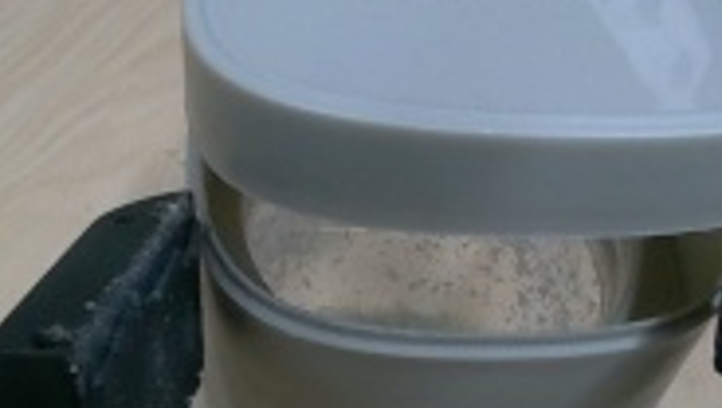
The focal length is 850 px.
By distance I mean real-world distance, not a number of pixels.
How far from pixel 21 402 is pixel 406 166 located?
3.6 cm

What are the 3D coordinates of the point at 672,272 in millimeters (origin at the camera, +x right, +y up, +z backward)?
(34, -7, -91)

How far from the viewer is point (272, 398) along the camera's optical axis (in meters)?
0.09

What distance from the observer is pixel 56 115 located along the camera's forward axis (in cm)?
25.8

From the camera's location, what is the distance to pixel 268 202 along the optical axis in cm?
7.8

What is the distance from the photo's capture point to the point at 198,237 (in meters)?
0.09

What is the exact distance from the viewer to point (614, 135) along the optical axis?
0.07 m

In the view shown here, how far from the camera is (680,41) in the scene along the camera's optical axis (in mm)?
88

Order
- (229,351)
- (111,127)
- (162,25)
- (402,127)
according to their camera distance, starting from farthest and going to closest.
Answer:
(162,25) > (111,127) > (229,351) > (402,127)

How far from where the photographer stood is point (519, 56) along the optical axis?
0.08 m

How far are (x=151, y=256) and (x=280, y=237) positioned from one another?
0.01 meters

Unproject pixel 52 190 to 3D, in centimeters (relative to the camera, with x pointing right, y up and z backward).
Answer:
(-8.5, 0.4, -23.8)

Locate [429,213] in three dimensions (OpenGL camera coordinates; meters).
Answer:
(0.006, -0.001, -0.076)

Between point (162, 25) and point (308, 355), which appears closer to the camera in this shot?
point (308, 355)

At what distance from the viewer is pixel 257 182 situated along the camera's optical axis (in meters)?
0.08

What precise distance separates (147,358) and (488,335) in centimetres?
3.2

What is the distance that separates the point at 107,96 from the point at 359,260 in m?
0.20

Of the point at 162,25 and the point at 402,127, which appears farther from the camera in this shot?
the point at 162,25

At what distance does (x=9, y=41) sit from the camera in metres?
0.28

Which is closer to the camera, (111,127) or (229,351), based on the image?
(229,351)

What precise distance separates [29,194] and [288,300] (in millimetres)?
171

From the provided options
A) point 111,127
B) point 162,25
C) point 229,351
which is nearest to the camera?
point 229,351

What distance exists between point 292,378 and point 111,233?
0.93 inches
